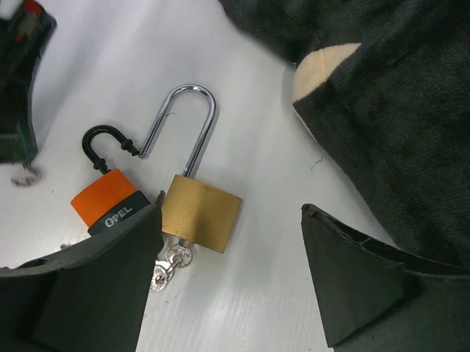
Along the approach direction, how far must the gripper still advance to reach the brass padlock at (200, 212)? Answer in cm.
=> Estimated 3.5cm.
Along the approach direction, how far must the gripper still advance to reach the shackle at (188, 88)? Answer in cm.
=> Estimated 13.8cm.
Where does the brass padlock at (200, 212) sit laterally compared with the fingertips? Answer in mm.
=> Estimate: 24mm left.
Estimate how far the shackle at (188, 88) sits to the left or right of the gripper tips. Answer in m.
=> From here, 0.039m left.
